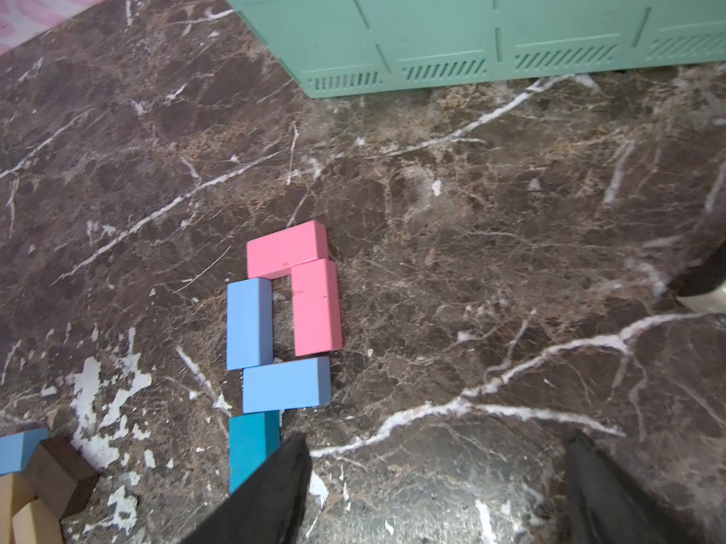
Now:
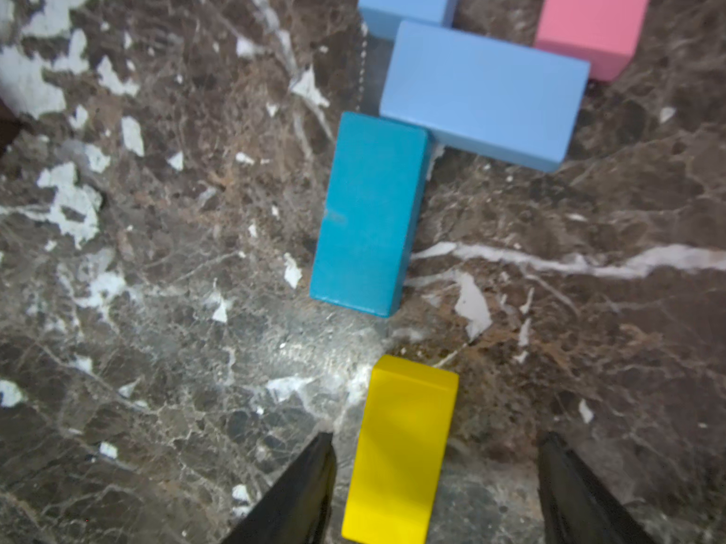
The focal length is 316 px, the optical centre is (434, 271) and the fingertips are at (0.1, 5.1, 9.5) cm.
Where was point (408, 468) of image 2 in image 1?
out of view
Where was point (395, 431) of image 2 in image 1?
out of view
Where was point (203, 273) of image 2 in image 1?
[189, 523]
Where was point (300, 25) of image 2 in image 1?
[213, 375]
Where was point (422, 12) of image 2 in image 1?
[250, 363]
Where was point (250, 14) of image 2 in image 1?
[193, 378]
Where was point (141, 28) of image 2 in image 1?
[149, 403]
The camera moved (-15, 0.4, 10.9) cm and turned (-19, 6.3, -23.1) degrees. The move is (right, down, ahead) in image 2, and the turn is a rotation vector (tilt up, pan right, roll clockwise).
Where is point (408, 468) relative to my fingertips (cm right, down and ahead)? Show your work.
In image 1: out of view, so can't triangulate
Depth by eye ≈ 11.0 cm
Right of the camera ≈ -0.9 cm
Down from the camera ≈ 6.4 cm
Offset = (right, down, depth) − fingertips = (-0.9, 6.4, 11.0) − (0.1, 5.1, 9.5) = (-1.0, 1.3, 1.5) cm
Is that point where the fingertips would close? no
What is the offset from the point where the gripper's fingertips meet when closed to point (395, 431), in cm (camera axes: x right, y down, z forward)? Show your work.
In image 1: out of view, so can't triangulate
Depth by eye ≈ 10.9 cm
Right of the camera ≈ -1.3 cm
Down from the camera ≈ 5.1 cm
Offset = (right, down, depth) − fingertips = (-1.3, 5.1, 10.9) − (0.1, 5.1, 9.5) = (-1.4, 0.0, 1.4) cm
Is that point where the fingertips would close? maybe
